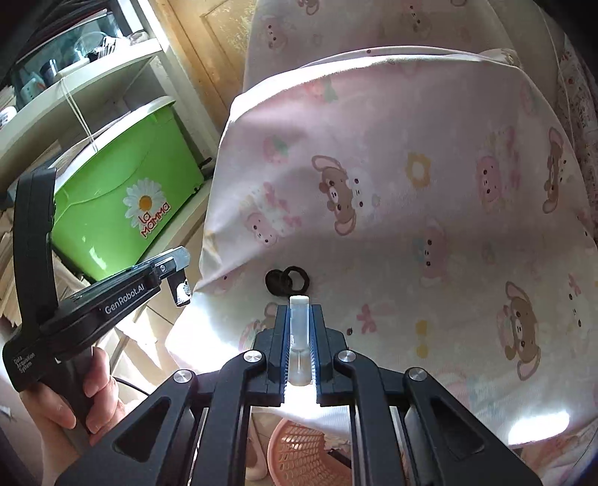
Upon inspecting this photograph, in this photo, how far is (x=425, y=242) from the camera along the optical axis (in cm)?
23.0

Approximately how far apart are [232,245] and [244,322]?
0.315ft

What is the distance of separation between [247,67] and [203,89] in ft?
1.241

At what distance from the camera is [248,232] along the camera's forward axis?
0.885 ft

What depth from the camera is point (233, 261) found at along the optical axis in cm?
28.9

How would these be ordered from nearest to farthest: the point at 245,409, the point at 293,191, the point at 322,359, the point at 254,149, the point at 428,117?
1. the point at 245,409
2. the point at 322,359
3. the point at 428,117
4. the point at 254,149
5. the point at 293,191

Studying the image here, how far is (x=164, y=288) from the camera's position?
42.9 cm

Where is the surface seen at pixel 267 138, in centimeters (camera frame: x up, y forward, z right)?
(11.2, 20.6, -3.1)

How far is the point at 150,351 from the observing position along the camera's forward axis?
38.4cm

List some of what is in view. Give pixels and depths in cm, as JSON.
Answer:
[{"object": "pink basket", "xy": [299, 449], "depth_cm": 35.7}, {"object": "bed sheet", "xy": [411, 224], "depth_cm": 22.4}, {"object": "whitish tube", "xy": [299, 337], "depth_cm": 10.8}]

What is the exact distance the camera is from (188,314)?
0.296 meters

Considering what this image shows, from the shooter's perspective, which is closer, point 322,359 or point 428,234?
point 322,359

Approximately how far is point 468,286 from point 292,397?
198 millimetres

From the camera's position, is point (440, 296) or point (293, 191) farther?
point (293, 191)

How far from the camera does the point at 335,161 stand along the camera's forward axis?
0.216 metres

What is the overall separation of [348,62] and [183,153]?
49.9cm

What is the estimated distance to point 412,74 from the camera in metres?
0.121

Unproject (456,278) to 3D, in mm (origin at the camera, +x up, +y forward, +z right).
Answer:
(-26, 191, 159)
